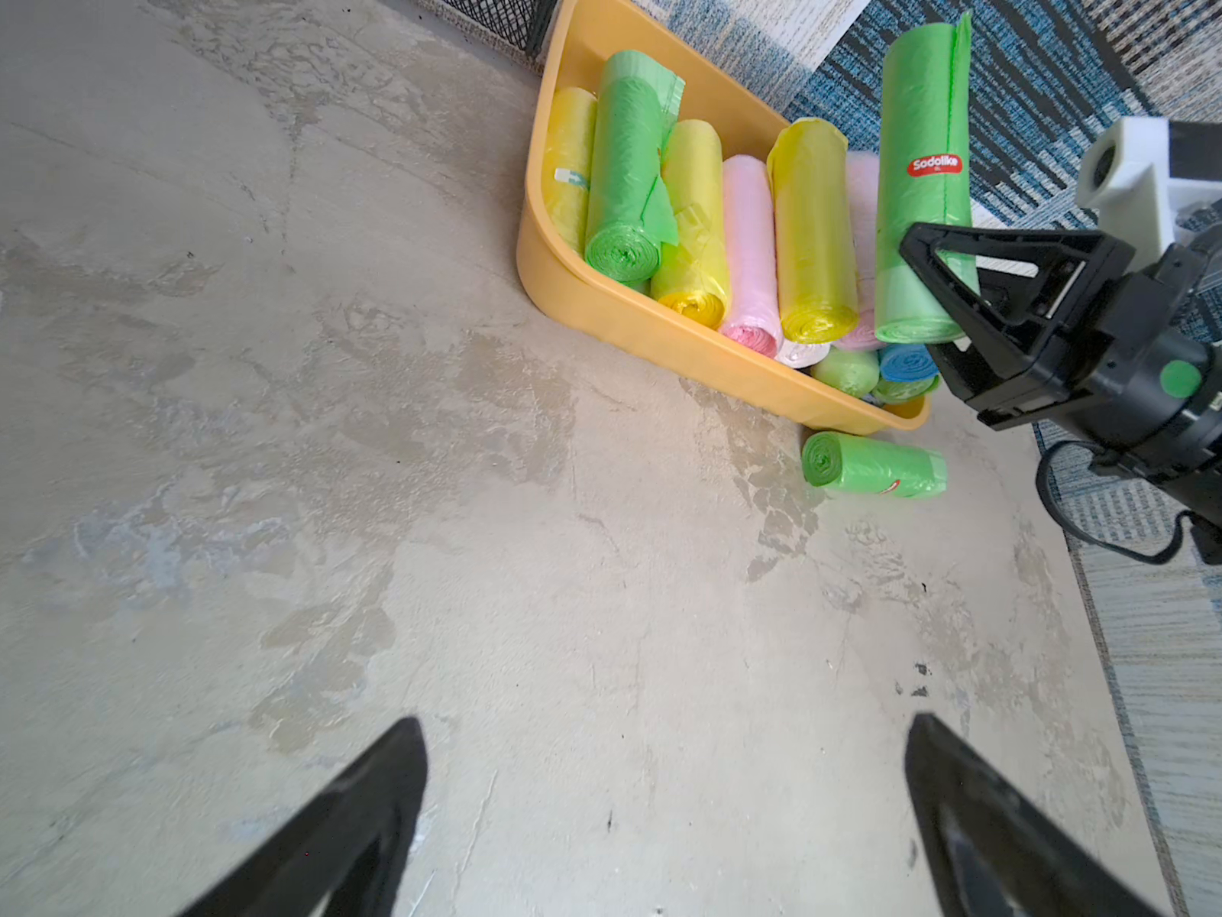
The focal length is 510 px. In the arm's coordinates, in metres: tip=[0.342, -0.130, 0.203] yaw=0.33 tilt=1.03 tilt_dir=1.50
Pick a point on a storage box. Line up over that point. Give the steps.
Storage box: at (551, 255)
Spot straight below the gripper: (451, 718)
Error right in the picture ≈ 0.001 m
Error up in the picture ≈ 0.205 m
Picture right, in the arm's axes = (cos(yaw), sin(yaw)) = (cos(0.33), sin(0.33)) = (0.946, 0.324)
Picture up, in the arm's axes = (-sin(yaw), cos(yaw)) = (-0.324, 0.946)
Move = error right × picture right + error up × picture up = 0.001 × (0.946, 0.324) + 0.205 × (-0.324, 0.946) = (-0.065, 0.194) m
Target = tip + move = (0.342, -0.130) + (-0.065, 0.194) = (0.277, 0.064) m
Distance to move = √((-0.065)² + 0.194²) = 0.205 m
Lined up to begin with (within 0.02 m)? 0.205 ≥ 0.02, so no
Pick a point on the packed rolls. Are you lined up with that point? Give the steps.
Packed rolls: at (809, 238)
Spot straight below the gripper: (451, 718)
Error right in the picture ≈ 0.146 m
Error up in the picture ≈ 0.252 m
Picture right, in the arm's axes = (cos(yaw), sin(yaw)) = (cos(0.33), sin(0.33)) = (0.946, 0.324)
Picture up, in the arm's axes = (-sin(yaw), cos(yaw)) = (-0.324, 0.946)
Move = error right × picture right + error up × picture up = 0.146 × (0.946, 0.324) + 0.252 × (-0.324, 0.946) = (0.056, 0.286) m
Target = tip + move = (0.342, -0.130) + (0.056, 0.286) = (0.398, 0.156) m
Distance to move = √(0.056² + 0.286²) = 0.291 m
Lined up (within 0.02 m)? 0.291 ≥ 0.02, so no
